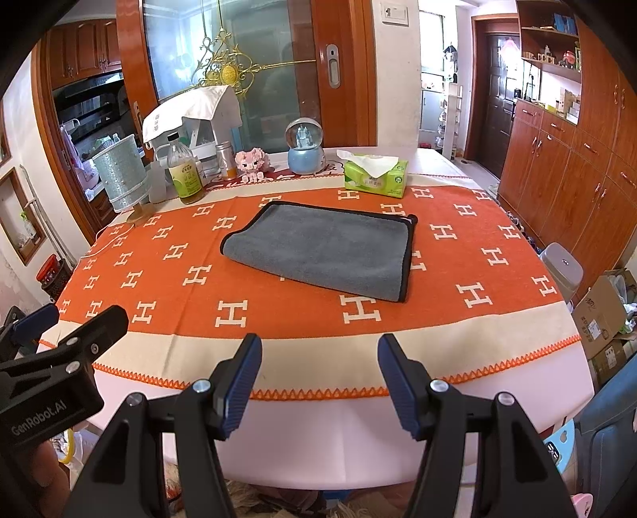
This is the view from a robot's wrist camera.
Operator: Estimate the distance from the camera to the surface at [419, 351]. Report lengths in cm. A rough figure will do. Use a full sentence.
Robot: Relative to the camera, the surface at [419, 351] sits at a depth of 26 cm.
Operator: Does the surface at [239, 147] appear deeper in the image than the surface at [306, 127]? Yes or no?
Robot: Yes.
Operator: Note to self: check how much farther the surface at [166, 176] is from the camera than the surface at [333, 450]. Report lengths in cm. A rough figure will do. Use a full sentence.
Robot: Compared with the surface at [333, 450], the surface at [166, 176] is farther from the lens by 43 cm.
Operator: Find the depth of the surface at [251, 129]. Report lengths in cm. A rough figure will do. Use a full sentence.
Robot: The distance from the camera to the surface at [251, 129] is 77 cm.
Operator: I'd like the distance from the camera to the surface at [386, 397]. Report lengths in cm. A rough figure will do. Use a full sentence.
Robot: The surface at [386, 397] is at a depth of 23 cm.
Operator: Distance from the surface at [419, 351] to the surface at [306, 127]? Report lengths in cm. A rough figure will do. Use a full sentence.
Robot: The Euclidean distance from the surface at [306, 127] to the surface at [419, 351] measures 57 cm.
